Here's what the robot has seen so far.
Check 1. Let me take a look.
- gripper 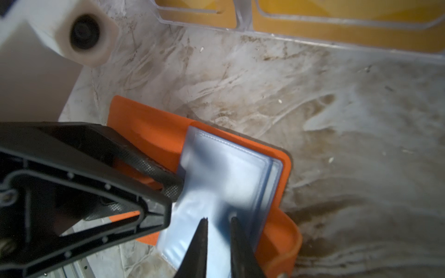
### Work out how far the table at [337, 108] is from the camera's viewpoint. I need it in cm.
8.1

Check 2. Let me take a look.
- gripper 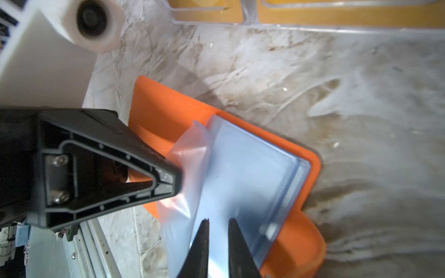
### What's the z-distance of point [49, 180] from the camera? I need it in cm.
8.4

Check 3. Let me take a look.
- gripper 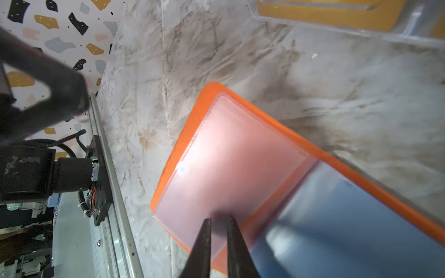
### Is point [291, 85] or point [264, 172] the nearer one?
point [264, 172]

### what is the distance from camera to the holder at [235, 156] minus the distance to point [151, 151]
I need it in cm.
-12.6

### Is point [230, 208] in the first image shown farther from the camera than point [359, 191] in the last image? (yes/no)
yes

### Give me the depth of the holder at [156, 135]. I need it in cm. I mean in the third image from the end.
12.4

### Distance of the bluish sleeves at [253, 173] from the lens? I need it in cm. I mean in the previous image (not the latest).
10.0

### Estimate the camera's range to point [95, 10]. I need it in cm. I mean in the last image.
42.7

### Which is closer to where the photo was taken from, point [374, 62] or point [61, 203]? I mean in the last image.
point [374, 62]

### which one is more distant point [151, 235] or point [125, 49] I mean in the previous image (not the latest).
point [125, 49]

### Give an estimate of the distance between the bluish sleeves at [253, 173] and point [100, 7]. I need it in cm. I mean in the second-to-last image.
12.9

